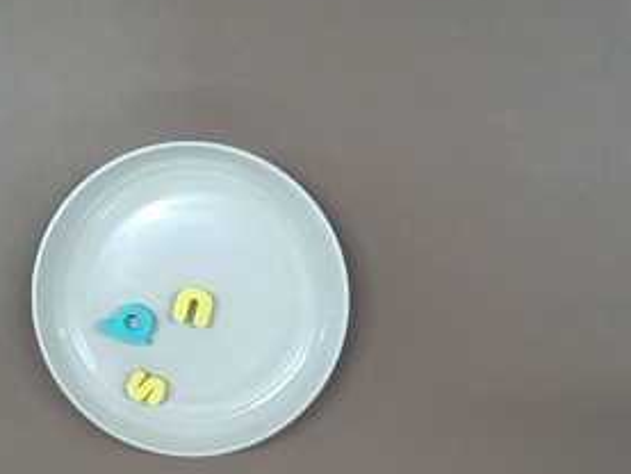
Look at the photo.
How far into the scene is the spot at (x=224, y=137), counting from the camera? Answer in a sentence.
The spot at (x=224, y=137) sits 56.9 centimeters from the camera.
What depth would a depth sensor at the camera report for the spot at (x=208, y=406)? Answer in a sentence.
In this image, the depth of the spot at (x=208, y=406) is roughly 56.7 centimeters.
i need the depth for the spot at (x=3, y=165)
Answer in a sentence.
The spot at (x=3, y=165) sits 56.6 centimeters from the camera.
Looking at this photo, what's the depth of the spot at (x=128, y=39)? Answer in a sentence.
The spot at (x=128, y=39) has a depth from the camera of 56.5 centimeters.
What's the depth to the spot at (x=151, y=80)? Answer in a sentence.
In camera coordinates, the spot at (x=151, y=80) has a depth of 56.6 centimeters.
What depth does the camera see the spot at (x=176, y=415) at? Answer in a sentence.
The camera is separated from the spot at (x=176, y=415) by 56.5 centimeters.
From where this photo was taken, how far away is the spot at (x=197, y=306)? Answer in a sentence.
The spot at (x=197, y=306) has a depth from the camera of 56.3 centimeters.
